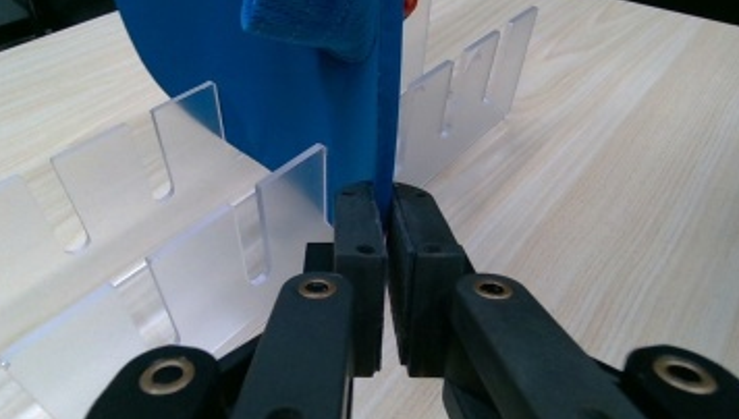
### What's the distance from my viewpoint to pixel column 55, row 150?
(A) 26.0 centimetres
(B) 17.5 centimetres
(A)

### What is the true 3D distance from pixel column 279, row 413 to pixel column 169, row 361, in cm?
1.9 centimetres

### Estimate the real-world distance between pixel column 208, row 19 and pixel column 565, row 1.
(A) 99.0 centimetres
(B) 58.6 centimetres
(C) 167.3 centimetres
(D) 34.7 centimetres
(D)

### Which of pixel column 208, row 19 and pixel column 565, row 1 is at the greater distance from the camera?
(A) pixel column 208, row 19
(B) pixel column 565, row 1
(B)

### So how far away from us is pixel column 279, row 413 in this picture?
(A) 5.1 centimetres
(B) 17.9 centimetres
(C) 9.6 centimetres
(A)

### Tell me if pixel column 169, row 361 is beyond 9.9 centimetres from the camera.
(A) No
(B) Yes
(A)

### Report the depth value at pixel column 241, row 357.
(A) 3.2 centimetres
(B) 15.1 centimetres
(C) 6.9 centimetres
(C)

